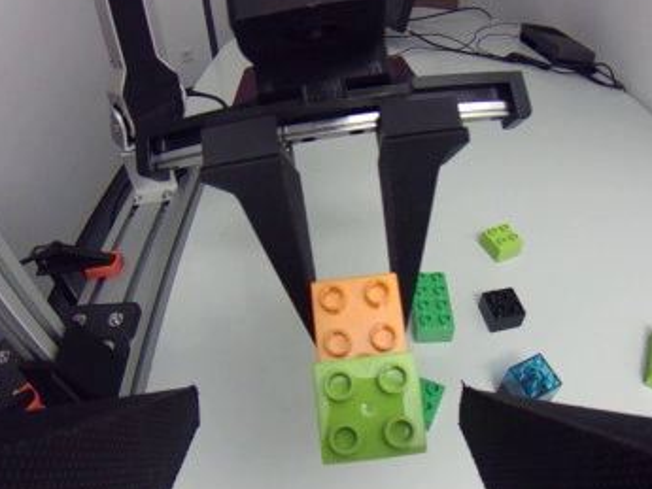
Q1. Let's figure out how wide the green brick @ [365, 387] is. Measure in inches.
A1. 1.2 in.

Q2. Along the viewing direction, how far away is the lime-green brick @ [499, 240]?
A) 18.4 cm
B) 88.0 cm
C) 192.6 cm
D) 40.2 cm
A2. D

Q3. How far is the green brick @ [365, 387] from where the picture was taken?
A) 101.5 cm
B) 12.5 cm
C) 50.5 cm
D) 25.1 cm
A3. B

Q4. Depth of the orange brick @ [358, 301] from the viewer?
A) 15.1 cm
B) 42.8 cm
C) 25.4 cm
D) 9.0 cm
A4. A

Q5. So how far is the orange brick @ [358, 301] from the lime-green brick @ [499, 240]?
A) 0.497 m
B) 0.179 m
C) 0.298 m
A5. C

